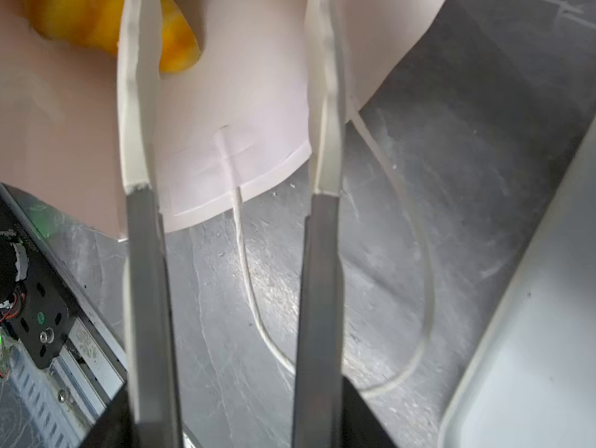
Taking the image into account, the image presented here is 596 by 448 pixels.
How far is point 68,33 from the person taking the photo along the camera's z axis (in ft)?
0.511

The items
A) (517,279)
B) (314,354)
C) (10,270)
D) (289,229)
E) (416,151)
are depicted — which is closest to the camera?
(314,354)

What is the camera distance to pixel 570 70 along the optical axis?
0.194m

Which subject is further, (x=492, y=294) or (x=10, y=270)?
(x=10, y=270)

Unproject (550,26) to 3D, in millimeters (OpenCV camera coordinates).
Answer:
(119, -90, 196)

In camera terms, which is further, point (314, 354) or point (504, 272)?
point (504, 272)

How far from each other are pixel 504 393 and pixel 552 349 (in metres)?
0.029

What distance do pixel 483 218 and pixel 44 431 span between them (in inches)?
15.26

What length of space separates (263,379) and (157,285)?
19.2 centimetres

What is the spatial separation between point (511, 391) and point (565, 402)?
19 mm

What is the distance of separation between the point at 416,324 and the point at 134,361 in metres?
0.174

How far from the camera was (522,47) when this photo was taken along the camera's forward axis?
200mm

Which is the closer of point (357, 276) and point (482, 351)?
point (482, 351)

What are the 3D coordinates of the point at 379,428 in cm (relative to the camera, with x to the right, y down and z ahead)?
(1.5, 3.8, 8.4)

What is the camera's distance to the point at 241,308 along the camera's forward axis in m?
0.260

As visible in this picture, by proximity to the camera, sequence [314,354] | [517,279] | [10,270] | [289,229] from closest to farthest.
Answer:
[314,354] → [517,279] → [289,229] → [10,270]

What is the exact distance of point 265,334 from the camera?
253 mm

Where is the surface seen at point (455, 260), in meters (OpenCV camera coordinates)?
(0.078, 0.016, 0.214)

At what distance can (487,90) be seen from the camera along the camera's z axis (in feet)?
0.675

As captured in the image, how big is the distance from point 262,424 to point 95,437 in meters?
0.203

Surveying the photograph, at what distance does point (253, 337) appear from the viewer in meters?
0.257

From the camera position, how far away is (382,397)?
22.8cm

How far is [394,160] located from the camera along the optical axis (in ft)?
0.731
